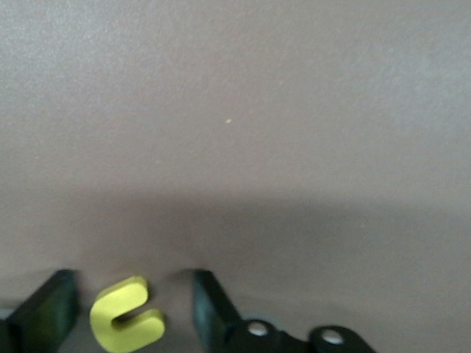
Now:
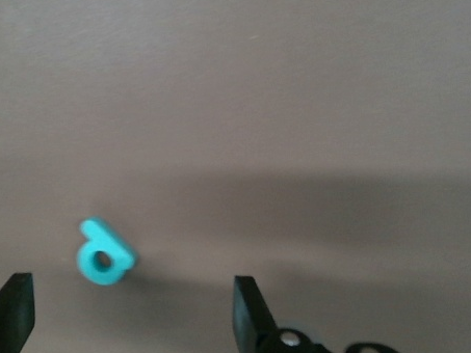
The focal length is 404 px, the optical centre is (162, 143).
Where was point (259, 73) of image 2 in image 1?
[231, 165]
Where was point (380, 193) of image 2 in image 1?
[359, 324]
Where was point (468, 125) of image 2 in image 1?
[462, 252]
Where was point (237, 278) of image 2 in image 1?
on the gripper
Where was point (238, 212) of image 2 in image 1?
[189, 335]
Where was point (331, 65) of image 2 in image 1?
[316, 166]
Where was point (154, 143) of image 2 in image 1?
[90, 240]
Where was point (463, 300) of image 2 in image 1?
out of view
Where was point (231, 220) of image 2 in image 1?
[179, 345]
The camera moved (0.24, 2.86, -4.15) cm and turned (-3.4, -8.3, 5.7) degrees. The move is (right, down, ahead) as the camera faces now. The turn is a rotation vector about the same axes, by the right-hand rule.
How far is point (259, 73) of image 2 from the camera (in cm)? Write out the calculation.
Same point in image 1: (231, 165)
Lens distortion: small
Corrected for the turn = (231, 165) rotated by (3.4, 8.3, -5.7) degrees = (294, 131)
Disparity in y = 131 - 73 = 58 px
Pixels from centre = 131 - 143 = -12 px
Depth = (focal length * move down - pixels from centre * move ahead) / disparity = (404 * 2.86 - (-12) * (-4.15)) / 58 = (1155.44 - 49.8) / 58 = 1105.64 / 58 = 19.1 cm
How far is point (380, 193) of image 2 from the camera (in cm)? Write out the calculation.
Same point in image 1: (359, 324)
Lens distortion: small
Corrected for the turn = (359, 324) rotated by (3.4, 8.3, -5.7) degrees = (449, 286)
Disparity in y = 286 - 193 = 93 px
Pixels from centre = 286 - 143 = 143 px
Depth = (focal length * move down - pixels from centre * move ahead) / disparity = (404 * 2.86 - 143 * (-4.15)) / 93 = (1155.44 - (-593.45)) / 93 = 1748.89 / 93 = 18.8 cm
